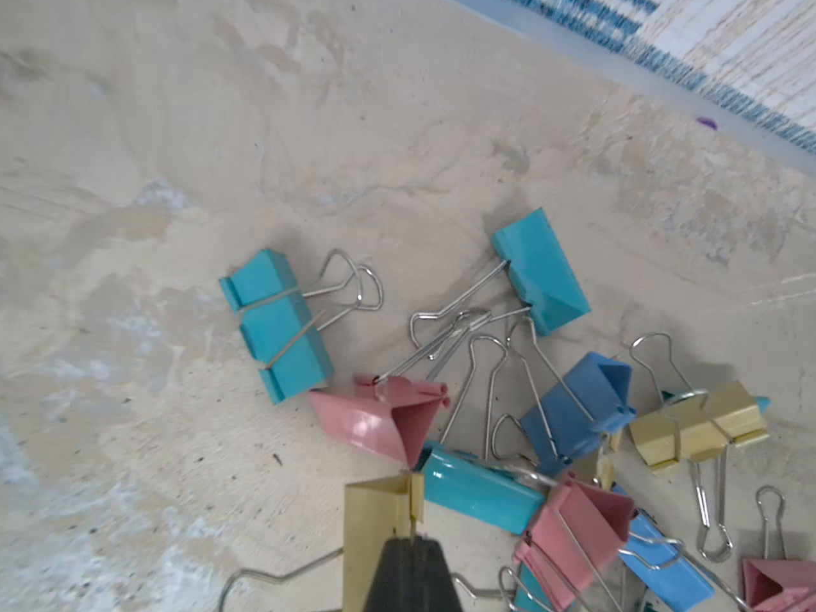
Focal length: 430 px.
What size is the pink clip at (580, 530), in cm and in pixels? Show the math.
Physical size ≈ 4.6 cm
Edges: (543, 589), (606, 491)
Apparent size = √((606 − 543)² + (589 − 491)²) = 117 px
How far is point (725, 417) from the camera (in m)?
0.188
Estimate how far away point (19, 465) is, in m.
0.148
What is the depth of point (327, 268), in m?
0.189
